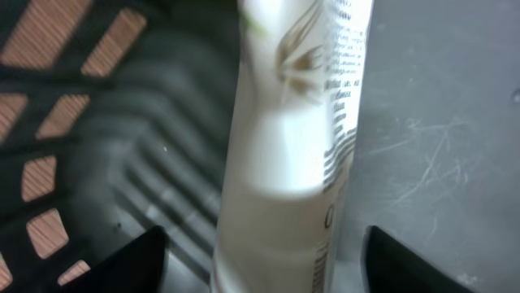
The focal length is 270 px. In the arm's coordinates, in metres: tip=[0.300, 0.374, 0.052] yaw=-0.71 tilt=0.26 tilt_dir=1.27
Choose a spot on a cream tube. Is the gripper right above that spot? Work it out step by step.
Cream tube: pixel (284, 253)
Where the gripper would land: (265, 205)
Offset right in the picture ≈ 0.010 m
Offset up in the picture ≈ 0.013 m, ignoring height (the point only appears below the landing spot because of the viewpoint)
Picture right, in the arm's axes = (cos(yaw), sin(yaw)) = (cos(-0.71), sin(-0.71)) = (0.758, -0.652)
Picture up, in the arm's axes = (-sin(yaw), cos(yaw)) = (0.652, 0.758)
Move = offset right × picture right + offset up × picture up = 0.010 × (0.758, -0.652) + 0.013 × (0.652, 0.758) = (0.016, 0.003) m
Target = tip + move = (0.300, 0.374) + (0.016, 0.003) = (0.316, 0.377) m
Distance to move = √(0.016² + 0.003²) = 0.016 m
Lined up (within 0.02 m)? 0.016 < 0.02, so yes
